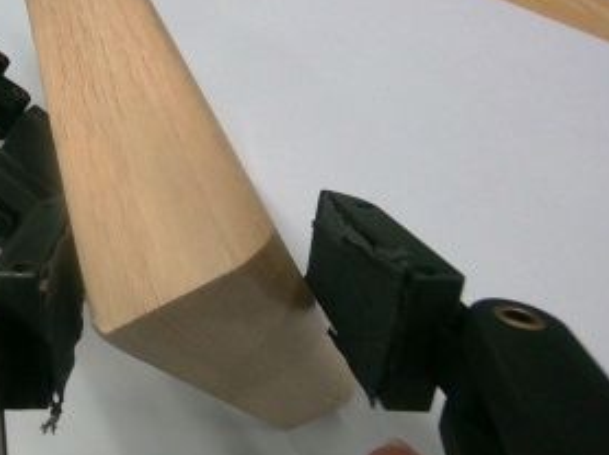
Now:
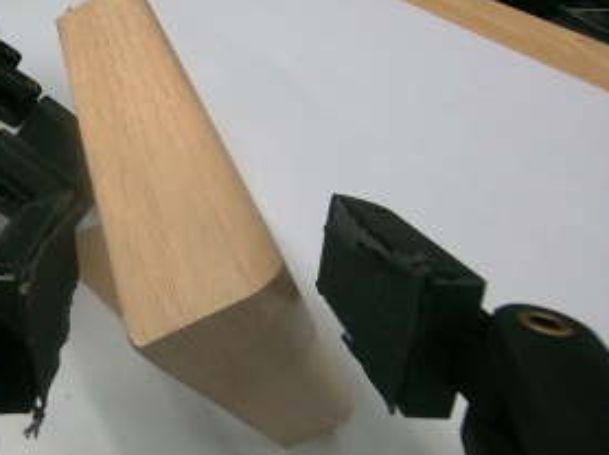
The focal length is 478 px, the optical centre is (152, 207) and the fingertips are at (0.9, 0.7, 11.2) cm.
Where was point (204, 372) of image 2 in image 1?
[189, 360]
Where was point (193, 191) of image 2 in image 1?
[168, 150]
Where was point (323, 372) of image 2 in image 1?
[321, 353]
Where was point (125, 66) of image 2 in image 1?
[94, 16]
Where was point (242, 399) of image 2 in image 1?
[233, 385]
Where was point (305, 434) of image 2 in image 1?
[305, 416]
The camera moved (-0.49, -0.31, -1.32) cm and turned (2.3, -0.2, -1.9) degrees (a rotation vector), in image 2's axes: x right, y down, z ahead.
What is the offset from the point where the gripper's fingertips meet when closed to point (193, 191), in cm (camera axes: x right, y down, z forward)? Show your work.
In image 1: (168, 150)
Lens distortion: small
Without the rotation = (168, 150) rotated by (-2.3, 0.2, 1.9) degrees = (171, 170)
Parallax in x = 171 − 193 = -22 px
Pixels from centre = 171 − 152 = 19 px
Depth = (focal length × move right − pixels from centre × move ahead) / parallax = (478 × (-0.49) − 19 × (-1.32)) / (-22) = (-234.22 − (-25.08)) / (-22) = -209.14 / (-22) = 9.5 cm
Right of the camera = (x − centre x) × depth / focal length = (193 − 152) × 9.5 / 478 = 0.8 cm
Down from the camera = (y − centre y) × depth / focal length = (191 − 207) × 9.5 / 478 = -0.3 cm
From the fingertips = (right, down, depth) − fingertips = (0.8, -0.3, 9.5) − (0.9, 0.7, 11.2) = (-0.1, -1.0, -1.7) cm
Between the fingers? maybe
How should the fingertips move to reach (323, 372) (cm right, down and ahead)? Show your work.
In image 1: (321, 353)
Lens distortion: small
Without the rotation = (321, 353) rotated by (-2.3, 0.2, 1.9) degrees = (320, 380)
Parallax in y = 380 − 372 = 8 px, too small to triangulate
Estimated depth ≈ 12.5 cm
Right of the camera = (x − centre x) × depth / focal length = (323 − 152) × 12.5 / 478 = 4.5 cm
Down from the camera = (y − centre y) × depth / focal length = (372 − 207) × 12.5 / 478 = 4.3 cm
From the fingertips = (right, down, depth) − fingertips = (4.5, 4.3, 12.5) − (0.9, 0.7, 11.2) = (3.6, 3.6, 1.3) cm
Between the fingers? no
